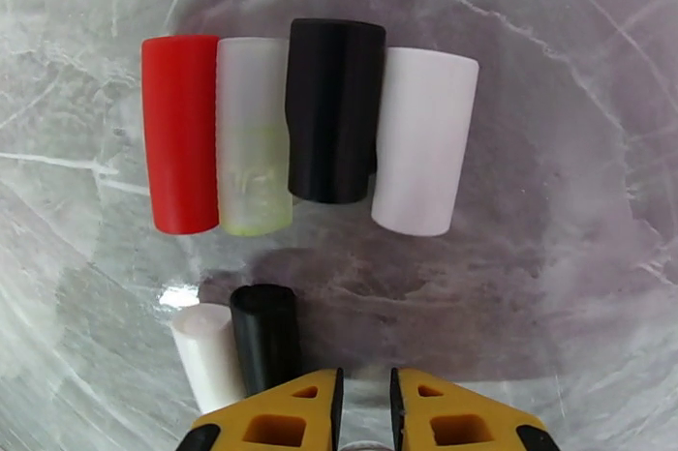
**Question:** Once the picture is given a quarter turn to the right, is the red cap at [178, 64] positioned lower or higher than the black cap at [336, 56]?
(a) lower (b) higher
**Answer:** b

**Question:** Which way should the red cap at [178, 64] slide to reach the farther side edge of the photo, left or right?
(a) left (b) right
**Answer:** b

